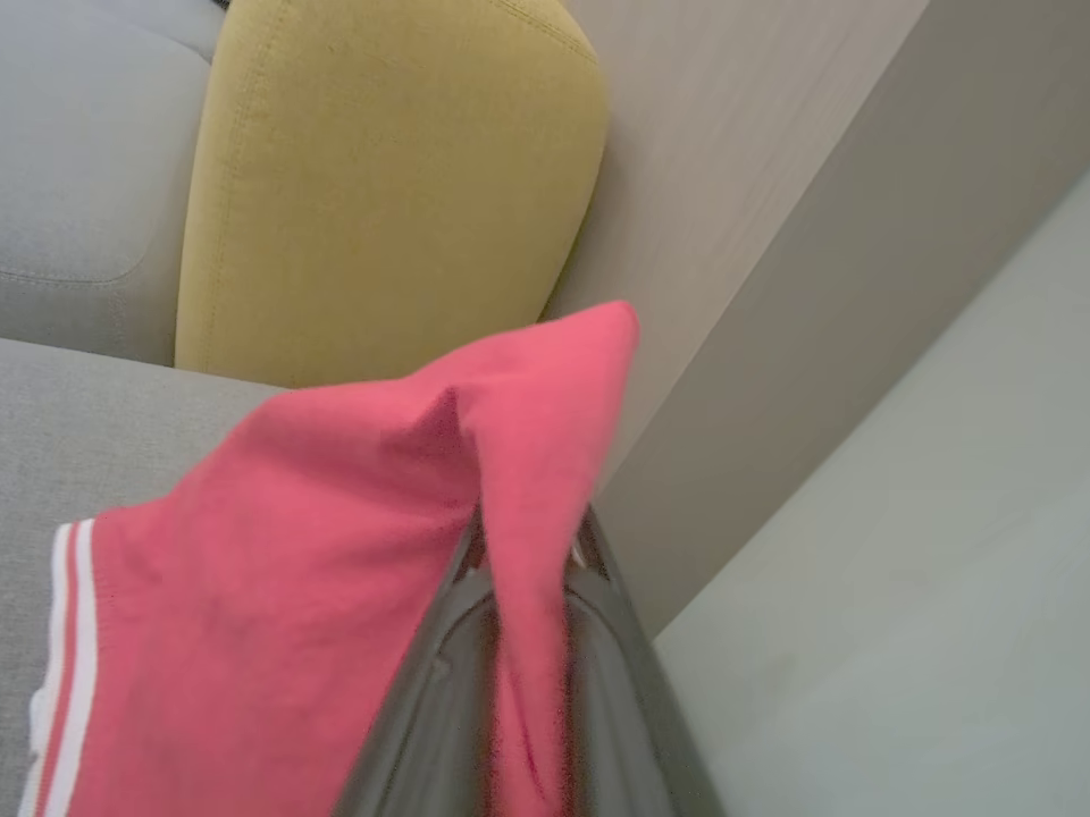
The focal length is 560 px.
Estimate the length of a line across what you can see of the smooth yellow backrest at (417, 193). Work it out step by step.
Real size ~ 31.5 cm
Edges: (191, 193), (589, 193)
Apparent size = 589 - 191 = 398 px
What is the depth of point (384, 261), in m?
0.451
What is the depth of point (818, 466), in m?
0.560
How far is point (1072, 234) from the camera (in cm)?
40.7
